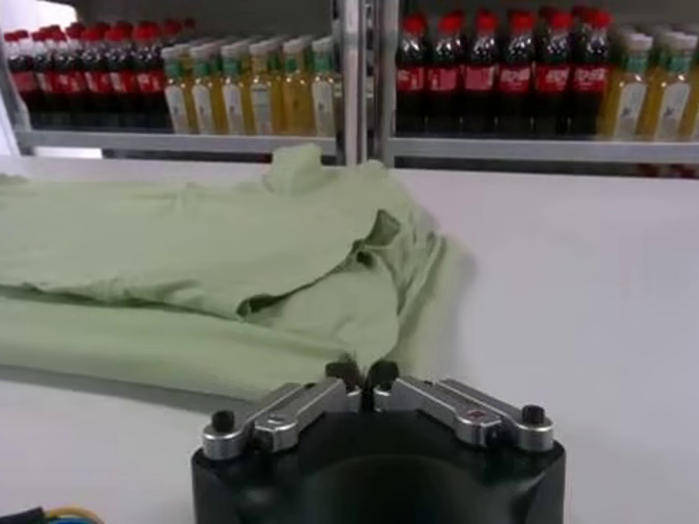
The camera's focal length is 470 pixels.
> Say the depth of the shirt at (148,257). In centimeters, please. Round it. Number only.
40
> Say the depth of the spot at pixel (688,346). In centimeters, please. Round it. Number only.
28
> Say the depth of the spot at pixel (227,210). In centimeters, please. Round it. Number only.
49
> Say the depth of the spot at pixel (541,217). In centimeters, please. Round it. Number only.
46
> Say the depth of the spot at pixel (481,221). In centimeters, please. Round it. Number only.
45
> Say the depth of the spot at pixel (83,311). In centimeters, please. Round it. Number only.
33
